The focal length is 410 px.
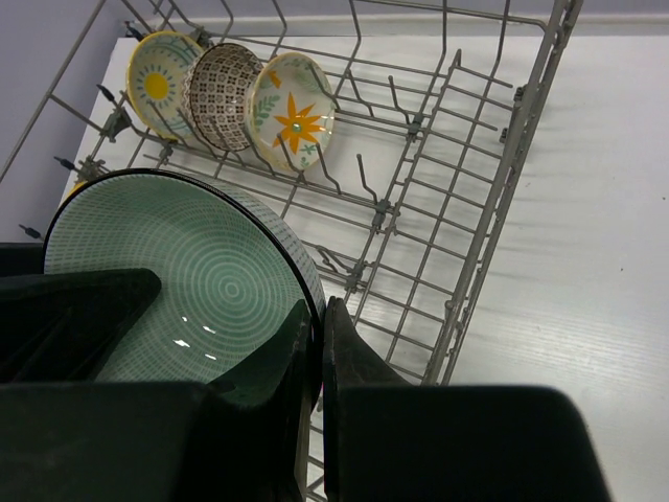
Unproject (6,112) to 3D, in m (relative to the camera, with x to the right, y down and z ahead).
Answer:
(-0.447, -0.192, 0.554)

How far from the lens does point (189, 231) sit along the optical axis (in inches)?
6.80

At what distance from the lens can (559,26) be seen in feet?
0.790

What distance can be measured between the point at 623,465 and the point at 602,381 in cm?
7.3

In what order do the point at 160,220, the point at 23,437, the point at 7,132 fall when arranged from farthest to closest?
the point at 7,132 > the point at 160,220 > the point at 23,437

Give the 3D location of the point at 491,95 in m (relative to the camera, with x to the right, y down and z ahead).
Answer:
(0.180, -0.184, 0.477)

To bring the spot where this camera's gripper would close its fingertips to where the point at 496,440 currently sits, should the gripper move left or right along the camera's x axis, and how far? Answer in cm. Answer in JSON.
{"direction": "right", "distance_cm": 1.7}

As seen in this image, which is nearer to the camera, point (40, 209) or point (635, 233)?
point (635, 233)

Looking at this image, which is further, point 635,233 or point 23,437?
point 635,233

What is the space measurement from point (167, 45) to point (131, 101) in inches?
3.43

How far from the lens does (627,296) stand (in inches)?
15.72

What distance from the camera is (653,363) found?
38.1 centimetres

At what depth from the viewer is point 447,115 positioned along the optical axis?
1.546ft

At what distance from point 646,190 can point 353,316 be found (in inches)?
12.86

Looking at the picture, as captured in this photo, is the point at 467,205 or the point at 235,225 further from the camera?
the point at 467,205

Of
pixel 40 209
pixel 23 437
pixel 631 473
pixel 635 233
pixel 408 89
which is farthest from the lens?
pixel 40 209

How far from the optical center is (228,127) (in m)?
0.458

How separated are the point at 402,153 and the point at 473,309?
0.187 m

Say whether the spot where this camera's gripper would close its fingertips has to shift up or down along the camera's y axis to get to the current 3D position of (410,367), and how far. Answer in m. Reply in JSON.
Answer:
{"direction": "down", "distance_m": 0.094}

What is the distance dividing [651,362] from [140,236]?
0.444 metres

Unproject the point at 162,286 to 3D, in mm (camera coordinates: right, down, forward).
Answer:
(-78, 14, 184)

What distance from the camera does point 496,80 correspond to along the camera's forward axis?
463mm

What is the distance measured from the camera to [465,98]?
476mm

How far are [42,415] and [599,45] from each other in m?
0.598

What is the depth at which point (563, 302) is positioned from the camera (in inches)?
16.21

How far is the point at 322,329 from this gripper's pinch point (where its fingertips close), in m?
0.032

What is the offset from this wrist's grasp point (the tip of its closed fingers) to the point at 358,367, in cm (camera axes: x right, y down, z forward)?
(1.0, 0.4, -6.4)
